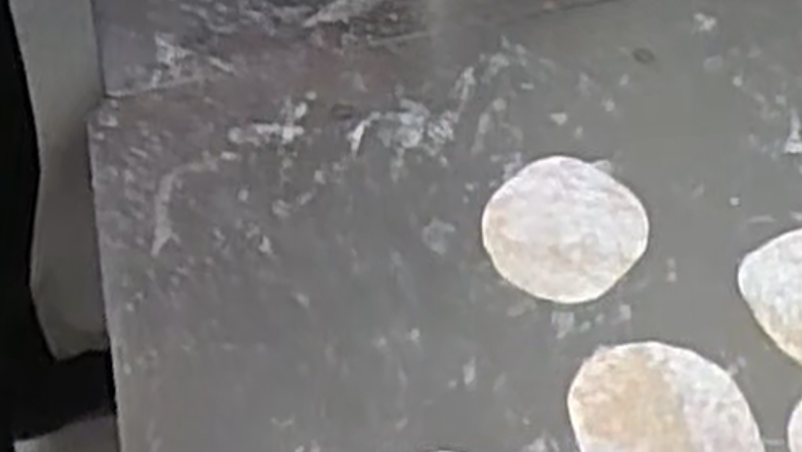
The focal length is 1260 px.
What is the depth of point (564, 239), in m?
0.640
